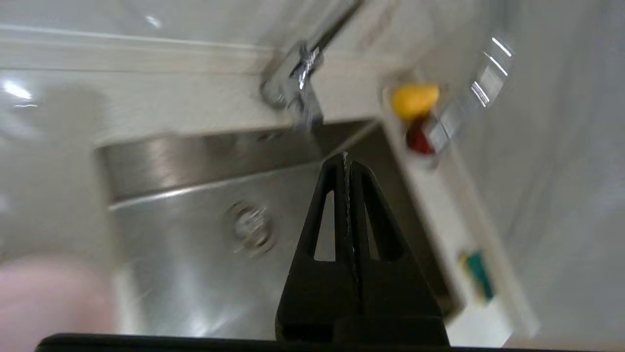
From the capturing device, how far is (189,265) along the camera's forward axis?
55.6 centimetres

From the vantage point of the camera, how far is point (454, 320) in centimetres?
55.7

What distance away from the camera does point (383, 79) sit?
70.2 cm

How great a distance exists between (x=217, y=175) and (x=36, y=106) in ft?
1.02

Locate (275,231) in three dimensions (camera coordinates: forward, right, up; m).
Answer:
(0.673, -0.081, -0.112)

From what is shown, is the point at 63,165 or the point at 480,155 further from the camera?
the point at 480,155

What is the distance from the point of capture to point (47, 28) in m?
0.32

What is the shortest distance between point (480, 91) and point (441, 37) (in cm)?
13.7

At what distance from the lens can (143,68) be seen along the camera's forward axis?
0.40 m

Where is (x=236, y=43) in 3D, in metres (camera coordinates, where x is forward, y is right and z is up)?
(0.446, -0.109, 0.190)

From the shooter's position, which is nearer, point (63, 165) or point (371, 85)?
point (63, 165)

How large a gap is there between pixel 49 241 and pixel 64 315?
6.8cm

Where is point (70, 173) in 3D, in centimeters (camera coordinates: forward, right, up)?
(31.7, -24.6, 0.6)

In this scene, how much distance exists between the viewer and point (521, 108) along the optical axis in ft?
1.87

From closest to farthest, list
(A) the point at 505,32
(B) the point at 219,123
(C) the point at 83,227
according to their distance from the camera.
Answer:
(C) the point at 83,227 → (B) the point at 219,123 → (A) the point at 505,32

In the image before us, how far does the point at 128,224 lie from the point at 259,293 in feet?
0.86

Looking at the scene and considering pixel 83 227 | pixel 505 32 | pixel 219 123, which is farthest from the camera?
pixel 505 32

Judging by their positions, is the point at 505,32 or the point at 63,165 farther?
the point at 505,32

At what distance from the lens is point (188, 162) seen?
1.632 feet

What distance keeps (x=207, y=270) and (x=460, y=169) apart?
0.54m

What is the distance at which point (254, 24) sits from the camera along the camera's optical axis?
1.390 feet

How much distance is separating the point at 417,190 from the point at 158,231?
0.49m

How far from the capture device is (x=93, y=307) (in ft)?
0.95
